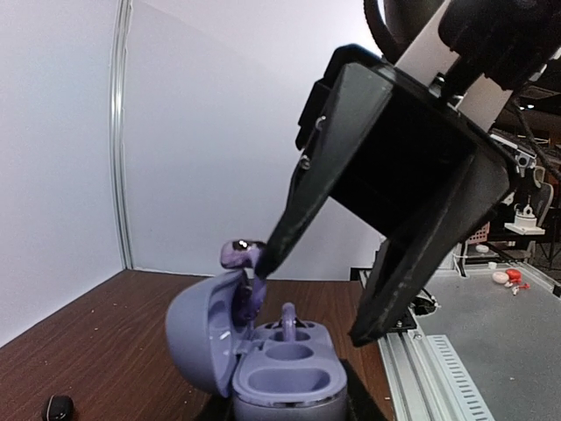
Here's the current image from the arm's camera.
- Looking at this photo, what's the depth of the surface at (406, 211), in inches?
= 5.2
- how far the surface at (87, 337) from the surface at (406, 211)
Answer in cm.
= 59.9
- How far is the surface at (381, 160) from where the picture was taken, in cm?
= 12.9
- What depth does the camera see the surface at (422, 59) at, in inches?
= 4.4
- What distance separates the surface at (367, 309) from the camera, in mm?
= 82
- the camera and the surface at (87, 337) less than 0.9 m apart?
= Yes.
